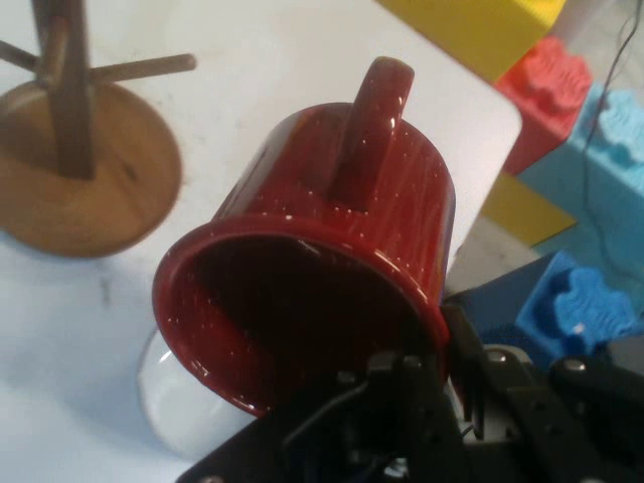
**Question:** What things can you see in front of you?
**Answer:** I can see a red mug, a wooden stand with pegs, a round white object, colourful toy-like blocks, a white surface and part of a black gripper.

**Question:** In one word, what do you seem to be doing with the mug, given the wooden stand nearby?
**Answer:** Hanging

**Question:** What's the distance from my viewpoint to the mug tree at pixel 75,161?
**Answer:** 16.9 in

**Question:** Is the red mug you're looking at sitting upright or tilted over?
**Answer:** The red mug is tilted over, with its open mouth facing toward the camera.

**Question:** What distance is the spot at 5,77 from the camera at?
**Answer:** 18.6 in

